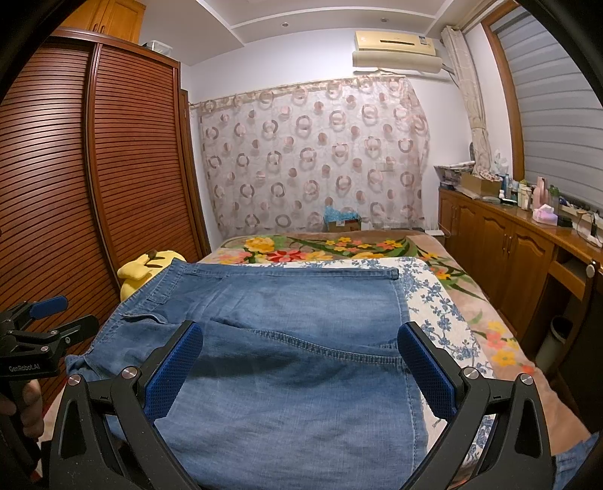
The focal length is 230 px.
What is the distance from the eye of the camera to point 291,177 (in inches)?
81.99

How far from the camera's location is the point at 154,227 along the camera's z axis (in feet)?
3.615

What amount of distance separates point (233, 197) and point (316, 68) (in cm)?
154.8

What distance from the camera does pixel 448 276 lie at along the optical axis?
0.752m

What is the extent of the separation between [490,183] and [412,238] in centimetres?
76.8

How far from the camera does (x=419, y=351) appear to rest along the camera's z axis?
9.0cm

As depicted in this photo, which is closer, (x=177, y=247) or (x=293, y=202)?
(x=177, y=247)

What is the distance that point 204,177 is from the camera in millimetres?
2223

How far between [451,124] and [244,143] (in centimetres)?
200.5

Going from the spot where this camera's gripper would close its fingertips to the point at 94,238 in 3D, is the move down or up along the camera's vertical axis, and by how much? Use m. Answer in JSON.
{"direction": "up", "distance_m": 0.128}

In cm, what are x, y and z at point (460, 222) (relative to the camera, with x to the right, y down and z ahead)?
(131.4, -30.0, 155.0)

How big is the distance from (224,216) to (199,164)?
62.1 centimetres

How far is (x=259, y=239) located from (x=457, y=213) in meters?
1.583

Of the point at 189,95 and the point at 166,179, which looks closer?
the point at 166,179

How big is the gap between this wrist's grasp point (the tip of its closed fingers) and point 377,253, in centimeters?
102.7

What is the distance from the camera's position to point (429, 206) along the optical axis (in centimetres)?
188.8

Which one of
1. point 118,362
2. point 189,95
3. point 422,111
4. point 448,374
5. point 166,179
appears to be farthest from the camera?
point 189,95

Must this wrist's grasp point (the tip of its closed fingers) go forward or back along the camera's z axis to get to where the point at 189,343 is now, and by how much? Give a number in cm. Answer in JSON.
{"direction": "back", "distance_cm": 2.9}

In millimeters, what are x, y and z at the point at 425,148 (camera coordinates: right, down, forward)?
(1149, -999, 1720)

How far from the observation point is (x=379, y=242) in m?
1.234

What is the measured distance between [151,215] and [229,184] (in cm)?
124.0

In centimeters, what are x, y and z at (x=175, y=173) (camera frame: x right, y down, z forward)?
(-75.2, -53.9, 125.5)

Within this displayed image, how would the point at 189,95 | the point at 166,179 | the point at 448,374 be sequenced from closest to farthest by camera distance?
the point at 448,374
the point at 166,179
the point at 189,95

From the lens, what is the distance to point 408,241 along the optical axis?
1.198 m

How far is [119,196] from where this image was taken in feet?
2.804

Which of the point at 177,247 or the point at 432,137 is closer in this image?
the point at 177,247

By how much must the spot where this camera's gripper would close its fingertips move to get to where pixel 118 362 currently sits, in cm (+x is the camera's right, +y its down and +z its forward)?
(-20.6, 8.1, 6.6)
